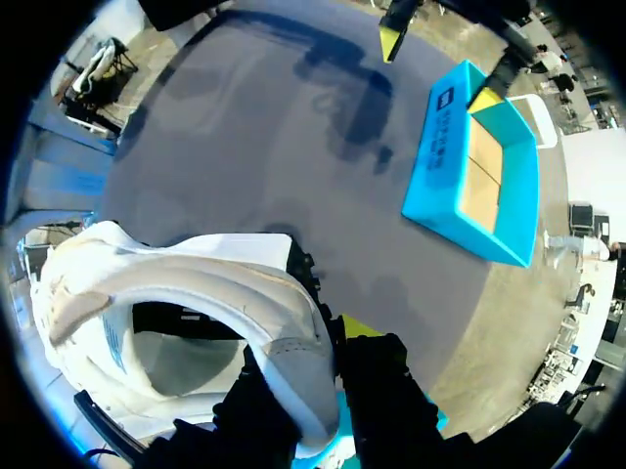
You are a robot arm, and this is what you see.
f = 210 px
[request] How far from the camera would you say the empty box @ (469, 175) is, in centimeters? No need to be exact. Just the number.
[reply] 38
[request] How far from the camera would you say the surface at (406, 307) is, in centimeters? No need to be exact. Just the number.
[reply] 38
[request] How far from the camera would you say the surface at (156, 234) is, in centimeters? No need to be exact. Just the number.
[reply] 28
[request] How far from the camera would you say the surface at (465, 202) is, in centimeters? No need to be exact. Just the number.
[reply] 38
[request] How far from the camera would you say the surface at (288, 220) is, in centimeters? No need to be exact. Just the number.
[reply] 33
[request] How far from the camera would you say the surface at (206, 91) is, in centimeters? No need to be exact. Just the number.
[reply] 28
[request] Give me the range from the camera to the surface at (212, 201). [centimeters] No need to be exact. Just the number.
[reply] 30
